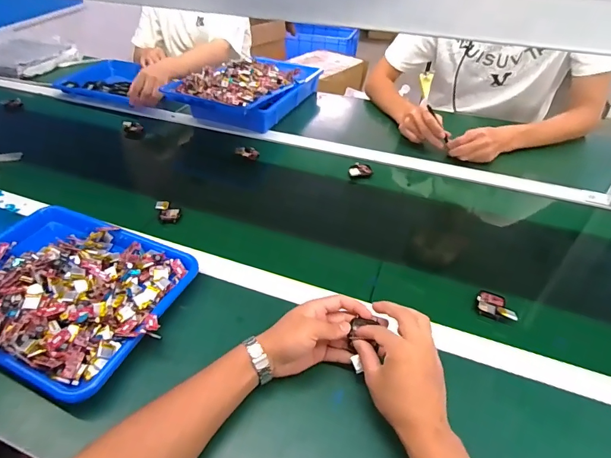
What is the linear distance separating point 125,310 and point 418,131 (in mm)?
699

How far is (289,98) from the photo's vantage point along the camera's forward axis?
985 mm

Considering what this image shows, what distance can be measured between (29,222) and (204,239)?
291mm

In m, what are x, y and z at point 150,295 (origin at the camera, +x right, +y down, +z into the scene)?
(-0.219, 0.093, 0.547)

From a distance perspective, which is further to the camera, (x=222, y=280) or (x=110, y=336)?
(x=222, y=280)

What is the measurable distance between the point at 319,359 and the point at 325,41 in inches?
103.49

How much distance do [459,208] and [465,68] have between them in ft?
1.27

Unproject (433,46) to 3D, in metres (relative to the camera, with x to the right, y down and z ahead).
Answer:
(0.315, -0.455, 1.015)

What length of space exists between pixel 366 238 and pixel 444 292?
29.7cm

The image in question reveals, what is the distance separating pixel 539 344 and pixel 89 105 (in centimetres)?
132.8

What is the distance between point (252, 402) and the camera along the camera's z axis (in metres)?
0.46

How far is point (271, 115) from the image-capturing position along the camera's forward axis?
936mm

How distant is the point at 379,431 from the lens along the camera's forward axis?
1.413ft

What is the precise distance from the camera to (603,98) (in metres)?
0.89

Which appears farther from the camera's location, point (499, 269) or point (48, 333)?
point (499, 269)

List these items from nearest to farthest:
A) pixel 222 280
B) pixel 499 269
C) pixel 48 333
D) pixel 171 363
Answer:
1. pixel 48 333
2. pixel 171 363
3. pixel 222 280
4. pixel 499 269

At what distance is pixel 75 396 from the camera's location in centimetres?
43.3

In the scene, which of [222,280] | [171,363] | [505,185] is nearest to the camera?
[171,363]

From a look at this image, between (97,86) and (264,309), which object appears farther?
(97,86)

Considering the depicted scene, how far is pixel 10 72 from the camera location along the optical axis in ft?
3.80

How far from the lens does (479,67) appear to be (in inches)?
39.00

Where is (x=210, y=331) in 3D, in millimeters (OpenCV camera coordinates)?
(-136, 146, 559)

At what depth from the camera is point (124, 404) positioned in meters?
0.48
